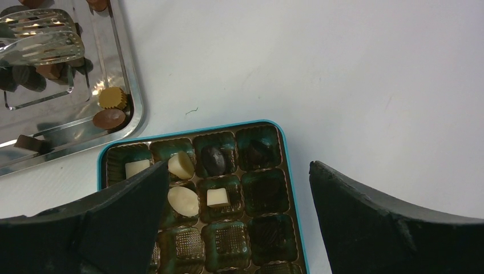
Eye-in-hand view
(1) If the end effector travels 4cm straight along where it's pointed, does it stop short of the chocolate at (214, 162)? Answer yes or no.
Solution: yes
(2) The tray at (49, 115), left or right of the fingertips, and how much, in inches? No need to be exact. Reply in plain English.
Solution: Laterally, the tray at (49, 115) lies away from the gripper tips by 9in left.
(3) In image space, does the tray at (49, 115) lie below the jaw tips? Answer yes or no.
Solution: No.
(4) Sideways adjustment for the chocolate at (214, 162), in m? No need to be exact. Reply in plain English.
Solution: The side-to-side move that centers the gripper on the chocolate at (214, 162) is 0.03m left.
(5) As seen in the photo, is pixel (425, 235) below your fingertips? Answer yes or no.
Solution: Yes.
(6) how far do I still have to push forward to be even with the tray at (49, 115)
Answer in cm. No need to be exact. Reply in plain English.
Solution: The tray at (49, 115) lies ahead of the gripper tips, along the gripper axis, by 14cm.
